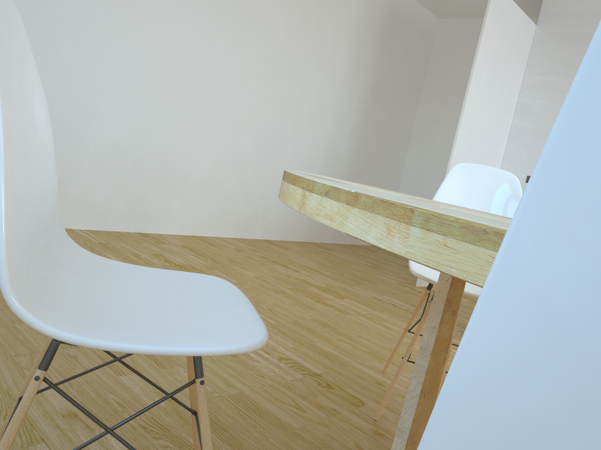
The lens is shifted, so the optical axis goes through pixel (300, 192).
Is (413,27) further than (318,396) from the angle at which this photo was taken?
Yes

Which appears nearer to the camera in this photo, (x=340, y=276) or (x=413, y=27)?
(x=340, y=276)

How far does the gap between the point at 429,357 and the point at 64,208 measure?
278 cm

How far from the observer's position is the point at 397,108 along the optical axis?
5.72 m

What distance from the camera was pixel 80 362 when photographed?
1595 millimetres

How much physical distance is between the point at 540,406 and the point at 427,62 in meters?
6.15

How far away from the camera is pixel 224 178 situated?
4169 millimetres

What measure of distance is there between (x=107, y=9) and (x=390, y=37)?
3.04 m

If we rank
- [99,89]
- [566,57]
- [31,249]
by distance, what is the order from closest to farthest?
[31,249], [99,89], [566,57]

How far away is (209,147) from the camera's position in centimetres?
400

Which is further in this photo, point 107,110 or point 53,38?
point 107,110

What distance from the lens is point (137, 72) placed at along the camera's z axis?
11.3 feet

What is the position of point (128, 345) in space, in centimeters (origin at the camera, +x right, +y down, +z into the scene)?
(-22, 20, 67)

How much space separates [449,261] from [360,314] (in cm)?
234

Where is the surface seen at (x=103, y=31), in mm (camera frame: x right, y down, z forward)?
(-1227, -1000, 3236)

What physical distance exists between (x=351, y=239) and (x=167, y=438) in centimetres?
440

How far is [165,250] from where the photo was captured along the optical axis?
3.34m

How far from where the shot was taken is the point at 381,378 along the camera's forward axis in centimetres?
202

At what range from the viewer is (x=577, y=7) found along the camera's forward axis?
4414 mm

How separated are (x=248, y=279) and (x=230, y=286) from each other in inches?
81.4

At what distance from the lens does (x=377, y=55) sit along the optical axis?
5.26 meters

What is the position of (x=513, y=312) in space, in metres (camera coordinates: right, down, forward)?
(0.08, 0.04, 0.19)

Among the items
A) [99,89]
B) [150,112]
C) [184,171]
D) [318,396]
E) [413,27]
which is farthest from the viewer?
[413,27]
